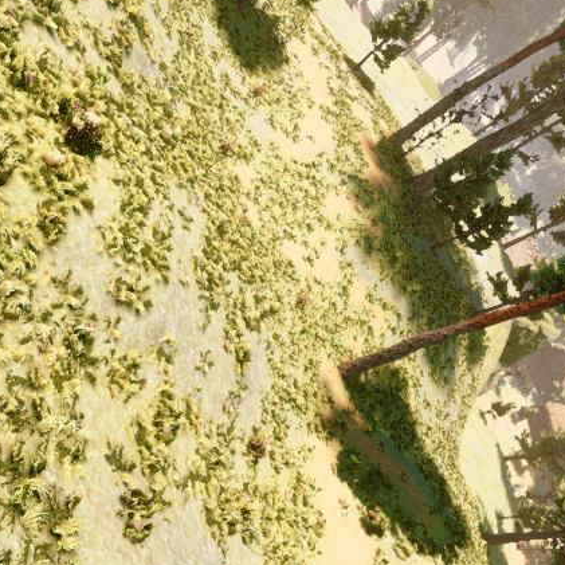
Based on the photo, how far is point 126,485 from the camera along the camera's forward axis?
19.9 ft

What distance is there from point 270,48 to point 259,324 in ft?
61.0

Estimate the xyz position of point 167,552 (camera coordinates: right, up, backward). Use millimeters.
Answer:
(-1783, -4166, -6134)

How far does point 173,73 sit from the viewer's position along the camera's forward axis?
15.5m

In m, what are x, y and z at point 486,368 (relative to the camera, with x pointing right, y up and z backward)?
(17.43, -7.58, -37.87)

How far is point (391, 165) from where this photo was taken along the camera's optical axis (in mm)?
29113

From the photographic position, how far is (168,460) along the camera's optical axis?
306 inches

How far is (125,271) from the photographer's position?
7.66 metres

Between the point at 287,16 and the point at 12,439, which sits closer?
the point at 12,439

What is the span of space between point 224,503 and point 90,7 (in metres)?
12.0

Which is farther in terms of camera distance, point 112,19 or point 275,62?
point 275,62

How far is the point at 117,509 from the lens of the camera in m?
5.47

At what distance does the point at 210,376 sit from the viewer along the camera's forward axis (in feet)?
33.8

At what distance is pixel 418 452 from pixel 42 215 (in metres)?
20.3

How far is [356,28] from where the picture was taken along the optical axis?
165 feet

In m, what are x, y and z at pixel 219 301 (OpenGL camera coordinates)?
(-1.72, -0.54, -11.44)

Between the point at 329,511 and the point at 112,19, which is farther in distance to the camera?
the point at 329,511

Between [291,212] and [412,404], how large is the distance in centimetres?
1232

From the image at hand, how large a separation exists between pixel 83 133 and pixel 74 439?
5.50 m

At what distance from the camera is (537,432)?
224 ft

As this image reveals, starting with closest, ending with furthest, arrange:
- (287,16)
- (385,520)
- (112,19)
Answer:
(112,19) < (385,520) < (287,16)

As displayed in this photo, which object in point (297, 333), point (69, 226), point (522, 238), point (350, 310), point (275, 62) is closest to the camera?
point (69, 226)

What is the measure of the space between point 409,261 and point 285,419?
15324 mm
